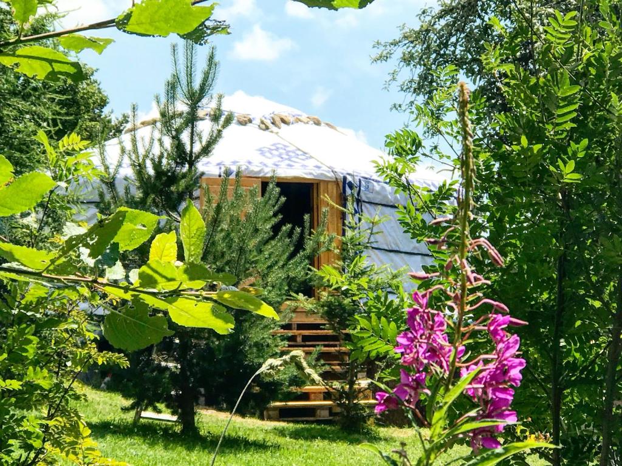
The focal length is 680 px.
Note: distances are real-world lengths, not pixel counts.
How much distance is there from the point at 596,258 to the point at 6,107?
21.7 ft

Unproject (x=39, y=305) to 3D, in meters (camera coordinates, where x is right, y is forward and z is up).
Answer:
(-0.89, 2.22, -0.24)

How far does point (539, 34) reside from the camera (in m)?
2.78

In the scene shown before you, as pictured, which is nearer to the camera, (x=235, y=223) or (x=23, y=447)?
(x=23, y=447)

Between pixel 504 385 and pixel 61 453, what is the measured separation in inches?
75.7

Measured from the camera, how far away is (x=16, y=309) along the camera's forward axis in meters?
2.16

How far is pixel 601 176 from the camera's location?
2.09 meters

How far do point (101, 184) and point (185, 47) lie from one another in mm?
1737

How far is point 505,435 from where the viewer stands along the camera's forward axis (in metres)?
2.32

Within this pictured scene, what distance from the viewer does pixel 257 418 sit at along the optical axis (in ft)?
28.2

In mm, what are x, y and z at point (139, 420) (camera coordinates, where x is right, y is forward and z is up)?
(-1836, 7238, -2004)

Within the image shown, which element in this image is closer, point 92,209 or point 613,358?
point 613,358

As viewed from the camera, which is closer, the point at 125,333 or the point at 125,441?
the point at 125,333

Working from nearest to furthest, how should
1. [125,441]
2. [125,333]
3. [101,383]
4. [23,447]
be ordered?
[125,333] → [23,447] → [125,441] → [101,383]

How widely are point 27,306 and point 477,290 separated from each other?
1.46 metres

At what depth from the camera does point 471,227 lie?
230cm

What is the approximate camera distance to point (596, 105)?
8.05 feet

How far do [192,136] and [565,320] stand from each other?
468 centimetres

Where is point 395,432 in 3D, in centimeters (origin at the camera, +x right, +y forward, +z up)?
(103, 822, -242)

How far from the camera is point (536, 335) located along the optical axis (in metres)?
2.29

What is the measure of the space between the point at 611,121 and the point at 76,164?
1.90 m

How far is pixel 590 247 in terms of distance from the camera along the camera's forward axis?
2279 mm

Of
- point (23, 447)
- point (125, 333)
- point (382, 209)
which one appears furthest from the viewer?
point (382, 209)
